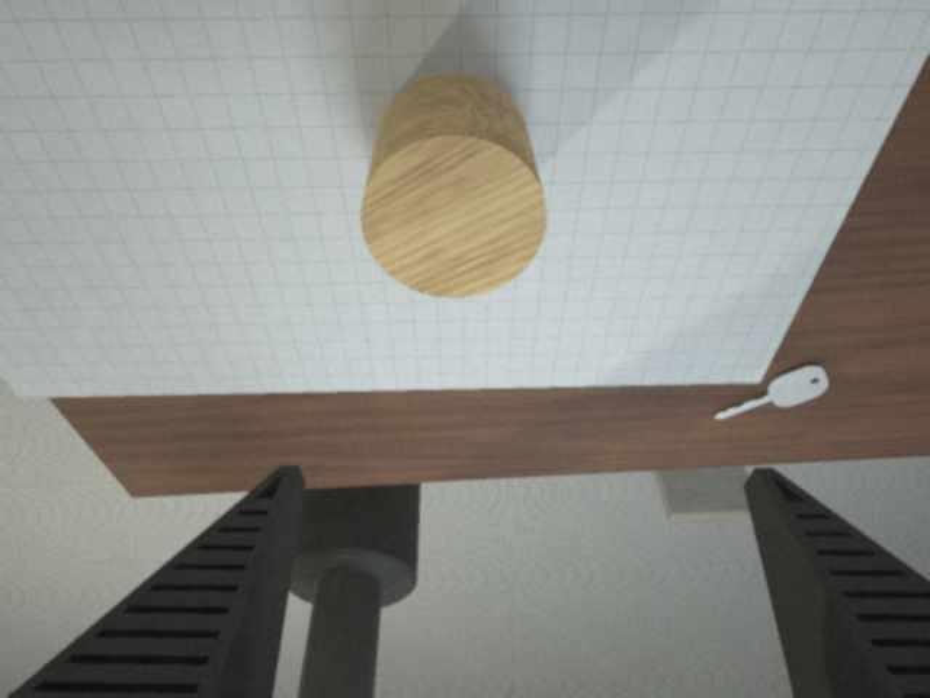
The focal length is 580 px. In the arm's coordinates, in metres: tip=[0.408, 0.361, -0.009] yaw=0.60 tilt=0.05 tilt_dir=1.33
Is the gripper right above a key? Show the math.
Key: at (785, 388)
Spot straight below the gripper: (501, 284)
Gap right in the picture ~ 0.146 m
Gap up in the picture ~ -0.102 m
Picture right, in the arm's axes = (cos(yaw), sin(yaw)) = (cos(0.60), sin(0.60)) = (0.825, 0.565)
Picture up, in the arm's axes = (-sin(yaw), cos(yaw)) = (-0.565, 0.825)
Move = gap right * picture right + gap up * picture up = 0.146 * (0.825, 0.565) + (-0.102) * (-0.565, 0.825) = (0.178, -0.002) m
Target = tip + move = (0.408, 0.361) + (0.178, -0.002) = (0.586, 0.359) m
Distance to move = sqrt(0.178**2 + (-0.002)**2) = 0.178 m
Lined up (within 0.02 m)? 0.178 >= 0.02, so no
